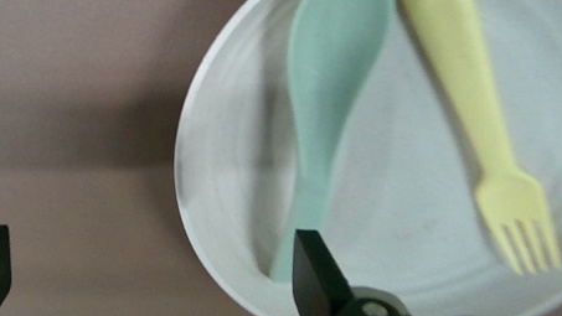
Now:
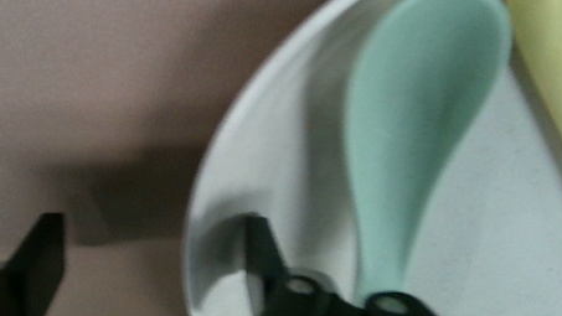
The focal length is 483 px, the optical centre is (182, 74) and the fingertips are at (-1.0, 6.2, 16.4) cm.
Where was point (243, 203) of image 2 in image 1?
[217, 128]
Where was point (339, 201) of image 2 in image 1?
[287, 127]
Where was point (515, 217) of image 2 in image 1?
[413, 141]
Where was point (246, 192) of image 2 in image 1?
[220, 121]
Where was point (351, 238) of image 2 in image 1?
[294, 156]
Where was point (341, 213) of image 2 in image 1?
[288, 137]
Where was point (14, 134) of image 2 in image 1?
[45, 77]
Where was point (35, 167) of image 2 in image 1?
[58, 106]
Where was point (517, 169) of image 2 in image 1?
[413, 103]
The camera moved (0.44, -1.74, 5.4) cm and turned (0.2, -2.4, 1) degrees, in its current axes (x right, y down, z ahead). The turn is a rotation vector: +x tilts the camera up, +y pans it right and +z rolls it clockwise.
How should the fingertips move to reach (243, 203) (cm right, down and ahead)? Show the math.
In image 1: (217, 128)
Lens distortion: small
Corrected for the turn = (217, 128) rotated by (-0.2, 2.4, -1) degrees = (238, 129)
Parallax in y = 129 − 203 = -74 px
Pixels from centre = 129 − 74 = 55 px
Depth = (focal length × move down − pixels from centre × move ahead) ÷ parallax = (483 × (-1.74) − 55 × 5.4) ÷ (-74) = (-840.42 − 297) ÷ (-74) = -1137.42 ÷ (-74) = 15.4 cm
Right of the camera = (x − centre x) × depth ÷ focal length = (243 − 182) × 15.4 ÷ 483 = 1.9 cm
Down from the camera = (y − centre y) × depth ÷ focal length = (203 − 74) × 15.4 ÷ 483 = 4.1 cm
From the fingertips = (right, down, depth) − fingertips = (1.9, 4.1, 15.4) − (-1.0, 6.2, 16.4) = (2.9, -2.1, -1.0) cm
Would the fingertips close on that exact spot? no
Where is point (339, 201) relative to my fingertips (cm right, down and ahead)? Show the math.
In image 1: (287, 127)
Lens distortion: small
Corrected for the turn = (287, 127) rotated by (-0.2, 2.4, -1) degrees = (309, 127)
Parallax in y = 127 − 201 = -74 px
Pixels from centre = 127 − 74 = 53 px
Depth = (focal length × move down − pixels from centre × move ahead) ÷ parallax = (483 × (-1.74) − 53 × 5.4) ÷ (-74) = (-840.42 − 286.2) ÷ (-74) = -1126.62 ÷ (-74) = 15.2 cm
Right of the camera = (x − centre x) × depth ÷ focal length = (339 − 182) × 15.2 ÷ 483 = 4.9 cm
Down from the camera = (y − centre y) × depth ÷ focal length = (201 − 74) × 15.2 ÷ 483 = 4.0 cm
From the fingertips = (right, down, depth) − fingertips = (4.9, 4.0, 15.2) − (-1.0, 6.2, 16.4) = (5.9, -2.2, -1.2) cm
Would the fingertips close on that exact spot? no
